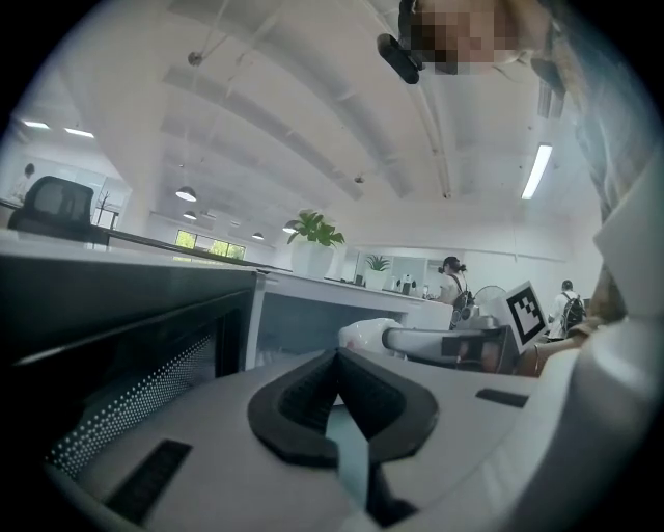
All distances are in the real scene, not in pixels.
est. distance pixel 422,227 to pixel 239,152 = 15 feet.
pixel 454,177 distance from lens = 8 feet.
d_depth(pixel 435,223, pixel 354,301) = 9 feet.
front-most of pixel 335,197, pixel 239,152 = Pixel 239,152.
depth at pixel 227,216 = 16 feet.
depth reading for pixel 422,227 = 11 feet.
